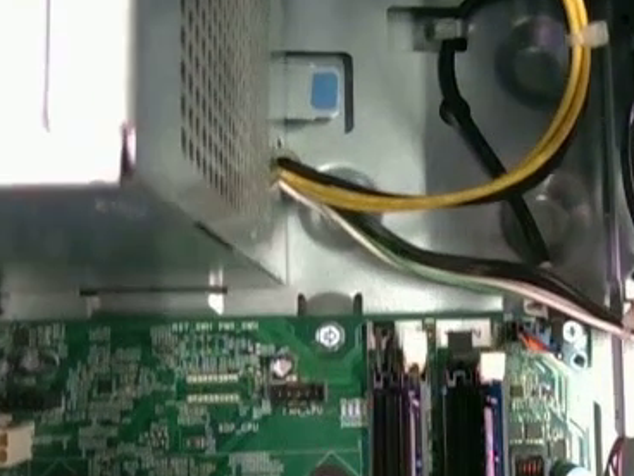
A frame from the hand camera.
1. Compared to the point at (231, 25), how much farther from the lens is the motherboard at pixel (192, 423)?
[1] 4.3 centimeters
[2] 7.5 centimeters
2
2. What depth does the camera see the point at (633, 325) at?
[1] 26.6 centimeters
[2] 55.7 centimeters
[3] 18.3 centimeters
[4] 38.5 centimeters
3
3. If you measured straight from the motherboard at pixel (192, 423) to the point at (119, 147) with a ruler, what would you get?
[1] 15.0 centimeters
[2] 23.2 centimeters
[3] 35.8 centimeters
1
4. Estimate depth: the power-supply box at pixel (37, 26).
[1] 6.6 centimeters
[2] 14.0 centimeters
1
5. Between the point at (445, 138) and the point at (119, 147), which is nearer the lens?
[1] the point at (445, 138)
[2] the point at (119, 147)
2
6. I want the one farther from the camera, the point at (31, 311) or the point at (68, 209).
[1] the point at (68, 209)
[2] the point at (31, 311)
2
